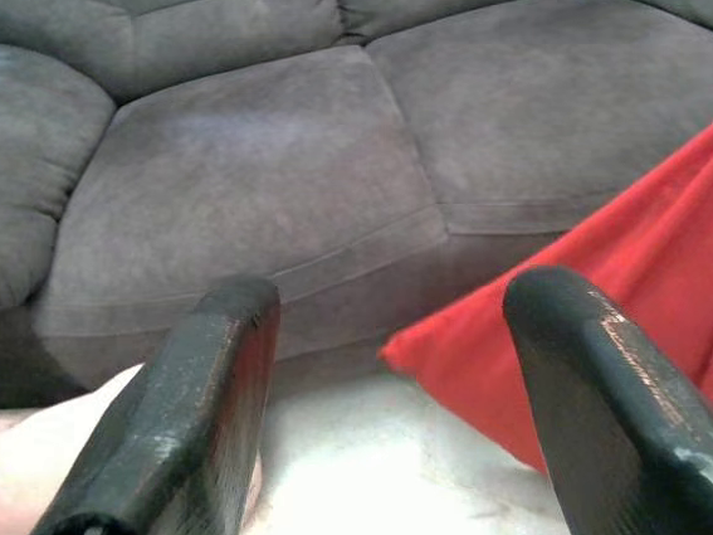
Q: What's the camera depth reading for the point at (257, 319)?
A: 8.3 cm
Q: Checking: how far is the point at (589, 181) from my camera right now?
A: 60.6 cm
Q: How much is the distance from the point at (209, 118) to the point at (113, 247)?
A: 25.2 cm
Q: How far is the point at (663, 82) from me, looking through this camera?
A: 63.8 cm
